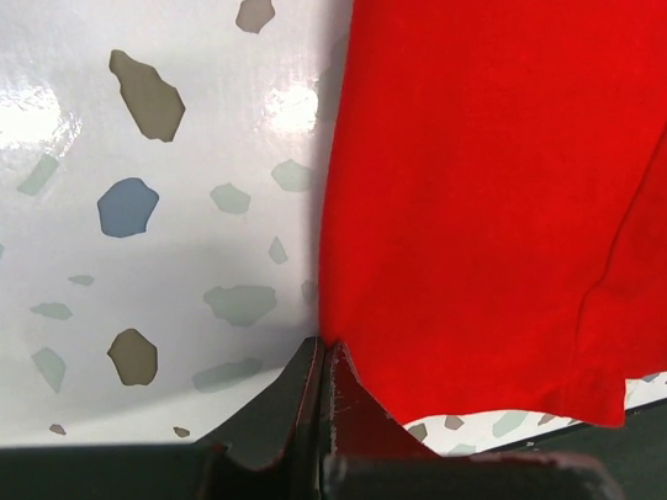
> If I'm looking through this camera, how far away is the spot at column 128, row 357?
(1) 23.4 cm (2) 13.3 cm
(2) 13.3 cm
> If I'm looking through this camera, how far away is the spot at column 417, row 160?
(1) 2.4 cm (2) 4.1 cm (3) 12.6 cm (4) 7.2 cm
(3) 12.6 cm
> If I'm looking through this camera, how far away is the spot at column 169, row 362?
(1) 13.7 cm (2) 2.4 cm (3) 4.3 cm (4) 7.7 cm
(1) 13.7 cm
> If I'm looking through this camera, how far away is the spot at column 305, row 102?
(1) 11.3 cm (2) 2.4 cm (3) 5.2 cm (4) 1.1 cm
(1) 11.3 cm
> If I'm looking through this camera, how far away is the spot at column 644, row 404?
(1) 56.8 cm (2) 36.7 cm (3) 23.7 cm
(3) 23.7 cm
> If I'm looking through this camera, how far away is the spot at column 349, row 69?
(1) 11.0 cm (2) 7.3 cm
(1) 11.0 cm
